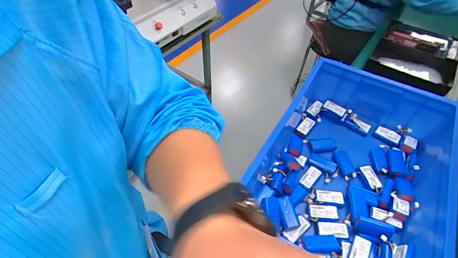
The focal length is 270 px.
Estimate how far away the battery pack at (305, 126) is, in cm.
74.6
